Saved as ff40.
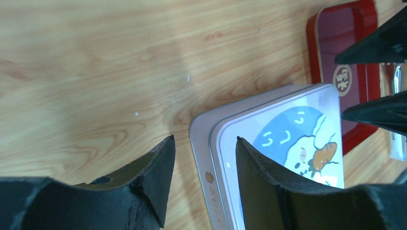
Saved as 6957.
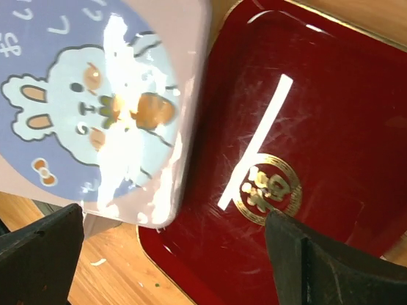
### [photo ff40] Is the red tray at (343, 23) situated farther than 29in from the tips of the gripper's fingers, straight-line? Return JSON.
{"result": false}

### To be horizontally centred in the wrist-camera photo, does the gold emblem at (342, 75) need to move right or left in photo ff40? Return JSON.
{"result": "left"}

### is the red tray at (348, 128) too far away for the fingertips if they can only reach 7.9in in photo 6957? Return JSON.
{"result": false}

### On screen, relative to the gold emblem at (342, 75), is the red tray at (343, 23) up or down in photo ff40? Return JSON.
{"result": "up"}

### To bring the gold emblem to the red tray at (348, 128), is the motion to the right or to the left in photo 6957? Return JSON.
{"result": "right"}

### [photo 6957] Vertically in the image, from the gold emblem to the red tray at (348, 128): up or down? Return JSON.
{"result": "up"}

